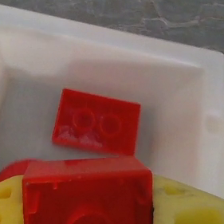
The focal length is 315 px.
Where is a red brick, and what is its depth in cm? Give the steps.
Pixel: (87, 220)
Edge pixels: (24, 212), (151, 212)
Span in the image = 151 - 24 = 127 px
Physical span ≈ 2.8 cm
Depth = focal length * physical span / span in the image = 315 * 2.8 / 127 = 6.9 cm
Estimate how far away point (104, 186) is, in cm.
6.9
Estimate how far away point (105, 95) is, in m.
0.199
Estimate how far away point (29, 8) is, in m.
0.232
